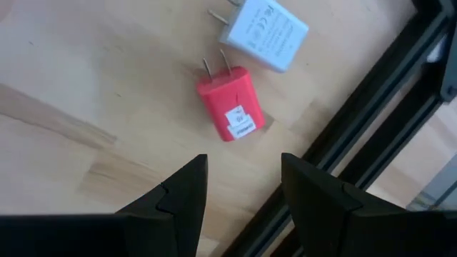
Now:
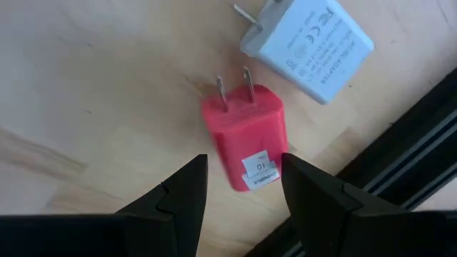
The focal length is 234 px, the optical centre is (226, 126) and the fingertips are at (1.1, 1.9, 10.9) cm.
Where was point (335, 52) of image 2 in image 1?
[281, 34]
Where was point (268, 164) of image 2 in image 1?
[245, 117]
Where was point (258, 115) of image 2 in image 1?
[232, 80]
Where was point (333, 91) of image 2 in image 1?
[286, 61]
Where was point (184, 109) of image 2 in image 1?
[184, 88]
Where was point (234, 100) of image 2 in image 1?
[218, 77]
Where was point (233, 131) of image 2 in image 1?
[215, 92]
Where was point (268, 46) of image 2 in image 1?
[233, 32]
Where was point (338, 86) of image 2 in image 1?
[289, 58]
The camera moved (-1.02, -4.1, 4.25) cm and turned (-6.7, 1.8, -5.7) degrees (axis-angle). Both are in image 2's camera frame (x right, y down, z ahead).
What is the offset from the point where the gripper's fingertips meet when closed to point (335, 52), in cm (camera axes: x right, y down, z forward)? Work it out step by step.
Same point in image 1: (281, 34)
Lens distortion: small
Corrected for the turn = (281, 34) rotated by (6.7, -1.8, 5.7) degrees = (287, 8)
Shift in x = 287 − 335 = -48 px
Pixels from centre = 287 − 226 = 61 px
Depth = (focal length × move right − pixels from centre × move ahead) / shift = (234 × (-1.02) − 61 × 4.25) / (-48) = (-238.68 − 259.25) / (-48) = -497.93 / (-48) = 10.4 cm
Right of the camera = (x − centre x) × depth / focal length = (335 − 226) × 10.4 / 234 = 4.8 cm
Down from the camera = (y − centre y) × depth / focal length = (52 − 126) × 10.4 / 234 = -3.3 cm
From the fingertips = (right, down, depth) − fingertips = (4.8, -3.3, 10.4) − (1.1, 1.9, 10.9) = (3.7, -5.2, -0.5) cm
Between the fingers? no
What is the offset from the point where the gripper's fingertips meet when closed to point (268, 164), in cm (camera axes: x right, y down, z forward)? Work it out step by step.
Same point in image 1: (245, 117)
Lens distortion: small
Corrected for the turn = (245, 117) rotated by (6.7, -1.8, 5.7) degrees = (240, 91)
Shift in y = 91 − 164 = -73 px
Pixels from centre = 91 − 126 = -35 px
Depth = (focal length × move down − pixels from centre × move ahead) / shift = (234 × (-4.1) − (-35) × 4.25) / (-73) = (-959.4 − (-148.75)) / (-73) = -810.65 / (-73) = 11.1 cm
Right of the camera = (x − centre x) × depth / focal length = (268 − 226) × 11.1 / 234 = 2.0 cm
Down from the camera = (y − centre y) × depth / focal length = (164 − 126) × 11.1 / 234 = 1.8 cm
From the fingertips = (right, down, depth) − fingertips = (2.0, 1.8, 11.1) − (1.1, 1.9, 10.9) = (0.9, -0.1, 0.2) cm
Between the fingers? yes
